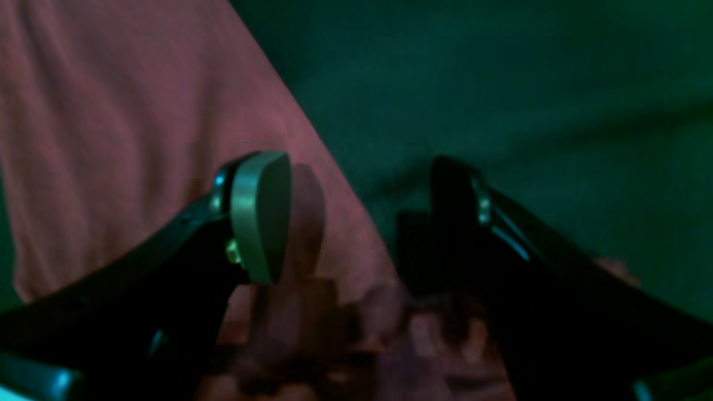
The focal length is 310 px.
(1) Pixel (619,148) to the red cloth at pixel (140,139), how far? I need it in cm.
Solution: That's roughly 19.9 centimetres.
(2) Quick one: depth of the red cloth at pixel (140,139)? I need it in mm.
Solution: The camera is 136 millimetres from the red cloth at pixel (140,139).
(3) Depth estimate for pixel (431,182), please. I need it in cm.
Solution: Its depth is about 12.2 centimetres.
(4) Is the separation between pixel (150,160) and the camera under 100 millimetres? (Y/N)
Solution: N
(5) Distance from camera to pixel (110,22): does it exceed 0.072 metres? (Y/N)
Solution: Y
